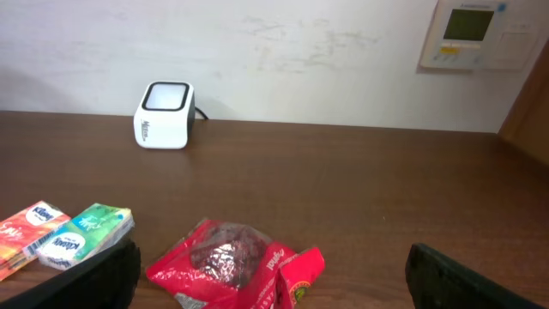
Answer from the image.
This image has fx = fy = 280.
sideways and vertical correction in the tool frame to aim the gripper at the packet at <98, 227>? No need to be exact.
The in-plane displacement from the gripper axis to the packet at <98, 227> amounts to 18 centimeters left and 12 centimeters down.

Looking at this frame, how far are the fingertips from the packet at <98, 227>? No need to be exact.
roughly 27 centimeters

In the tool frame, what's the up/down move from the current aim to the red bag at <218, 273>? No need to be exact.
13 centimeters down in the wrist view.

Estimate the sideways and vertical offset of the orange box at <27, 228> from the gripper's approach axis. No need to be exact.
It's 25 centimeters left and 12 centimeters down in the gripper's frame.

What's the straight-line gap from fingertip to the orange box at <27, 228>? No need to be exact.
My estimate: 31 centimeters.

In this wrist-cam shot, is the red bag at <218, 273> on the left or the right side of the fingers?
I'm going with left.

